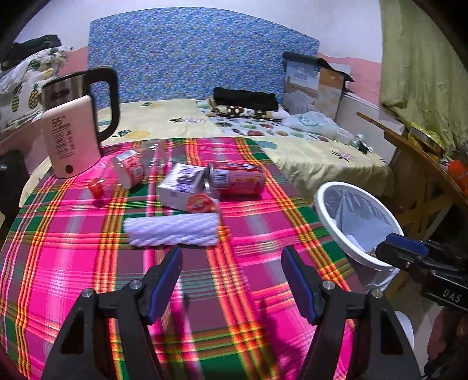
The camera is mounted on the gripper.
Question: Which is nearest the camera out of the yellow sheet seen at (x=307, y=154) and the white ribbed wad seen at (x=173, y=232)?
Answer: The white ribbed wad.

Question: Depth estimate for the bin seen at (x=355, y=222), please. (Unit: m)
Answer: 0.398 metres from the camera.

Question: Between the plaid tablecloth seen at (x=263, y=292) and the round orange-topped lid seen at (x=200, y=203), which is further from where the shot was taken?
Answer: My answer is the round orange-topped lid.

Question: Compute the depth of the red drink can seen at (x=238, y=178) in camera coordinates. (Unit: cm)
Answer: 26.0 centimetres, roughly.

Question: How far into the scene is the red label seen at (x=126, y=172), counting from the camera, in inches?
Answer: Close to 9.4 inches.

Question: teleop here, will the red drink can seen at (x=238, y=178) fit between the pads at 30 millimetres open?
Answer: Nope

